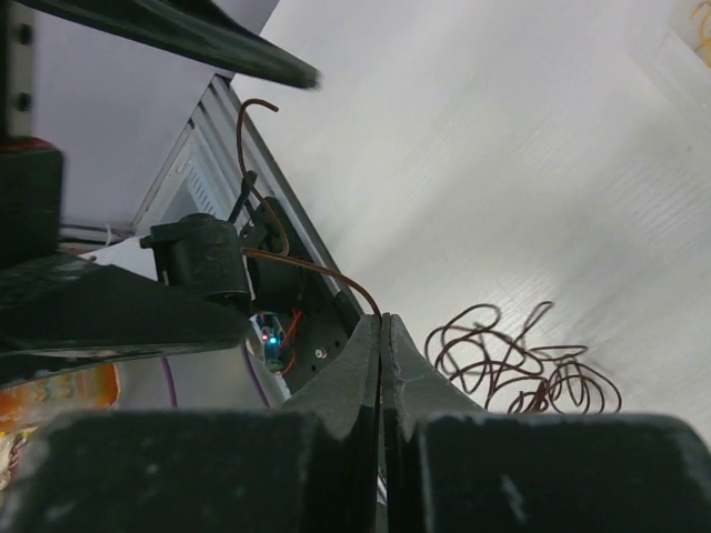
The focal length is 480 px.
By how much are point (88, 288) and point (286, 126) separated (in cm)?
39.9

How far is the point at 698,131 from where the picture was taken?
0.276m

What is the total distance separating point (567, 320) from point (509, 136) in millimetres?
143

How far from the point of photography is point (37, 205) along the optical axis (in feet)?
0.543

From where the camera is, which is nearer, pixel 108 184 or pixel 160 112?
pixel 160 112

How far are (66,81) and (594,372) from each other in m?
0.615

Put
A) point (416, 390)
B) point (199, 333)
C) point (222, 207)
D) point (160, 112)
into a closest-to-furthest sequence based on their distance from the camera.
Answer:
point (416, 390) < point (199, 333) < point (222, 207) < point (160, 112)

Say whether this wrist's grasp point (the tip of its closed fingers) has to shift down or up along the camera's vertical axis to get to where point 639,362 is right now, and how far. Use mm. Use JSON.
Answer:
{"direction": "down", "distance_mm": 43}

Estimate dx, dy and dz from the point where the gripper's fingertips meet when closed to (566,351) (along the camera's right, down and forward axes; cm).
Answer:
(13.7, 4.1, 17.0)

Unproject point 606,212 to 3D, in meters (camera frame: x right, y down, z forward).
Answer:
(0.166, -0.036, 0.307)

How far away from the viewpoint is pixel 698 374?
0.880 ft

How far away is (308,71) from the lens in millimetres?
132

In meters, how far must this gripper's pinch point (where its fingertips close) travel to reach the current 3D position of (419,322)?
0.257

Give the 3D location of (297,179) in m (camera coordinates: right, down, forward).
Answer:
(-0.061, -0.092, 0.513)

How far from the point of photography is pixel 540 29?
0.345 meters

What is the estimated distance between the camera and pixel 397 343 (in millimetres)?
112

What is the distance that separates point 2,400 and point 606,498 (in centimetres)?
78.6

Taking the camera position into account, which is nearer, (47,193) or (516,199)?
(47,193)

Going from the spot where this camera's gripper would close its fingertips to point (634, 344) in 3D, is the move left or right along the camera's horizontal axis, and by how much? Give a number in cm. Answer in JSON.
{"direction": "right", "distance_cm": 16.9}

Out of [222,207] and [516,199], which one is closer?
[516,199]

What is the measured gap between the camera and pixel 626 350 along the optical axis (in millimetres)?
295

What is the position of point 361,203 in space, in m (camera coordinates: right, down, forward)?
(0.007, -0.059, 0.451)

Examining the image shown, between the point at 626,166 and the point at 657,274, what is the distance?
2.88 inches

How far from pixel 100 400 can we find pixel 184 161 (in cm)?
37.0

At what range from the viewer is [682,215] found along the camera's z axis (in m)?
0.278

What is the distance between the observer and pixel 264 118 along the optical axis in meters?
0.556

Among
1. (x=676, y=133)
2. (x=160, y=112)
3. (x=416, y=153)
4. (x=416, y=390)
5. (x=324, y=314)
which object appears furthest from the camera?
(x=160, y=112)
